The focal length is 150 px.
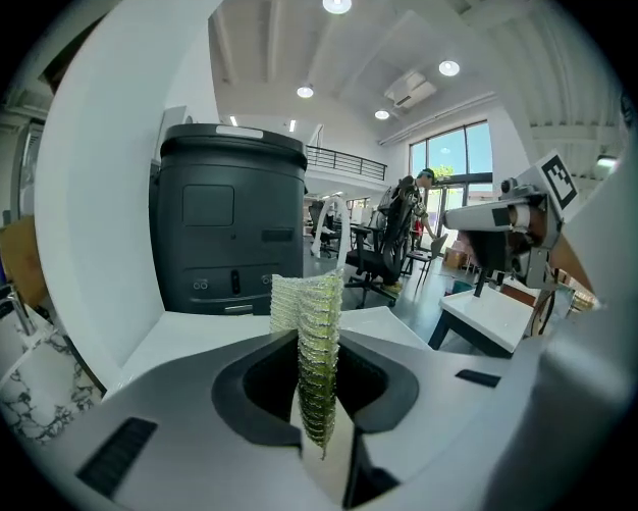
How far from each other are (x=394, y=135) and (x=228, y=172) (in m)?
6.785

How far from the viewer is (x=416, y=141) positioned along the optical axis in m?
4.354

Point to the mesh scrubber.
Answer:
[315,349]

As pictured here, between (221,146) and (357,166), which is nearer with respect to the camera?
(221,146)

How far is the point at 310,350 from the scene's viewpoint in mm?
83

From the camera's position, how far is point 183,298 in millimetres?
390

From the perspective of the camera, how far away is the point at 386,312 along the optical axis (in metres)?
0.476

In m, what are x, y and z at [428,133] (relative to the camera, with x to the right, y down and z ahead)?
(3.693, -4.100, 3.700)

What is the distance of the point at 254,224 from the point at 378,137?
23.585 feet

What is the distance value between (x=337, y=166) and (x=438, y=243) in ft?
15.527

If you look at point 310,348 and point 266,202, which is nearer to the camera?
point 310,348

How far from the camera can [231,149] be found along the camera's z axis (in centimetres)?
35.5

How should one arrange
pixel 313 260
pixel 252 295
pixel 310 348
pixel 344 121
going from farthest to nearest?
pixel 344 121
pixel 313 260
pixel 252 295
pixel 310 348

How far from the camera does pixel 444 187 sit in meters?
3.973

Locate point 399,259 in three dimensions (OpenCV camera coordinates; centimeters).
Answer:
(69.2, 3.5, 124.5)

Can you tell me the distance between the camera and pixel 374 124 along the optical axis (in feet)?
15.948

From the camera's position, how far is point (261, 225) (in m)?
0.462

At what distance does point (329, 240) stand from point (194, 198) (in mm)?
2852
